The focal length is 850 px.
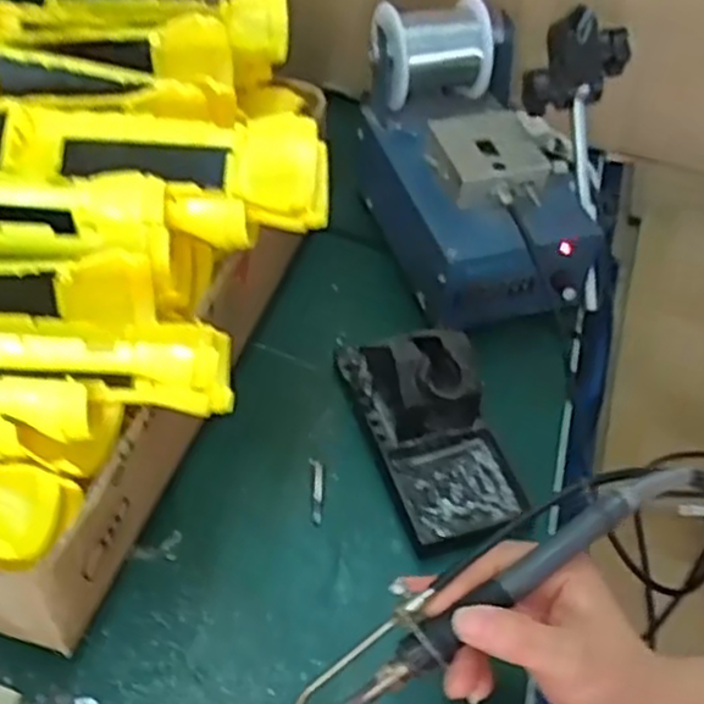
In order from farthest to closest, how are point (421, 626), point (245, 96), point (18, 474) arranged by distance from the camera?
point (245, 96) → point (18, 474) → point (421, 626)

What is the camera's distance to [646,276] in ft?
3.00

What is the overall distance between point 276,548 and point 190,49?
313 mm

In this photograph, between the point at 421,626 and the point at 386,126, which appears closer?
the point at 421,626

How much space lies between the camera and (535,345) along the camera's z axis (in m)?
0.63

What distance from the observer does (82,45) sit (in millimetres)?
566

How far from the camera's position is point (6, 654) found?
0.43 metres

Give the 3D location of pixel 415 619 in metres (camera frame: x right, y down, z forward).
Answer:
(0.027, 0.116, 0.353)

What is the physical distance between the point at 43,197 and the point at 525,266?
0.986 feet

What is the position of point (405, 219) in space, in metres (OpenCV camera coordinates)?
(0.037, -0.086, 0.618)

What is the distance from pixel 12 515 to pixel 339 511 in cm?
18.5

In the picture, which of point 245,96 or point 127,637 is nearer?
point 127,637

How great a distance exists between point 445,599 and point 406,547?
13.1cm

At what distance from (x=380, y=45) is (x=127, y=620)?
42.7cm

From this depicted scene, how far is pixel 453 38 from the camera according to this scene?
25.78 inches

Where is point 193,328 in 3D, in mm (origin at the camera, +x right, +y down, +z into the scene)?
(-81, -8, 442)

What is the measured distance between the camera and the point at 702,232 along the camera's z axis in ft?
3.12

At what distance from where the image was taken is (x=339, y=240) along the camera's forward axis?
68.2 cm

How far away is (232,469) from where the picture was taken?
0.52 meters

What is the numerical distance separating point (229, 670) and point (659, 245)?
0.70 meters

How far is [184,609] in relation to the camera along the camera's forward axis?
0.45m

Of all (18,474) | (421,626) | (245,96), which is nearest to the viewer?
(421,626)
